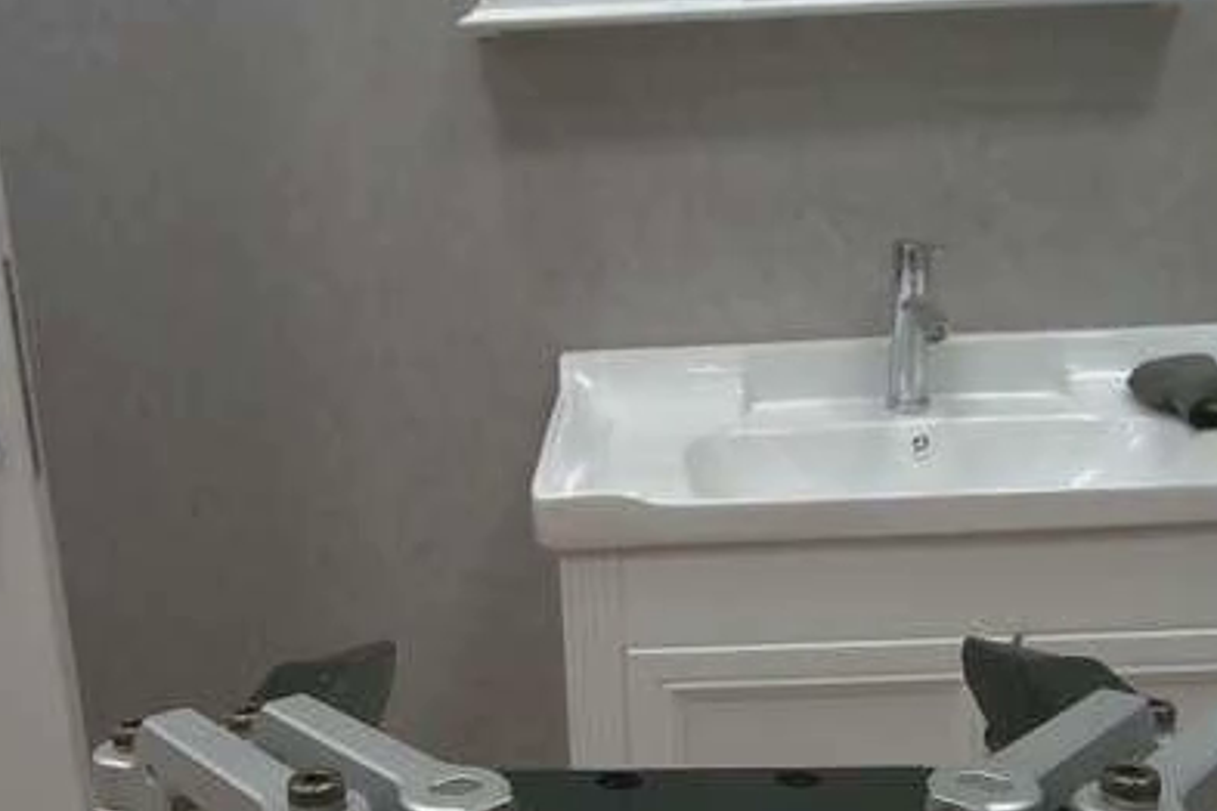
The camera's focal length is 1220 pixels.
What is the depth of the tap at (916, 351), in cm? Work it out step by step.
Physical size ~ 19.0 cm
Edge pixels: (914, 414), (921, 243)
Size in the image = sqrt((921 - 914)**2 + (414 - 243)**2) = 171 px
Distance = focal length * physical size / size in the image = 1220 * 19.0 / 171 = 135.6 cm
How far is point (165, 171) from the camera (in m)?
1.375
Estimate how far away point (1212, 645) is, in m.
1.011
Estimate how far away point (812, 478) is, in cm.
130.7
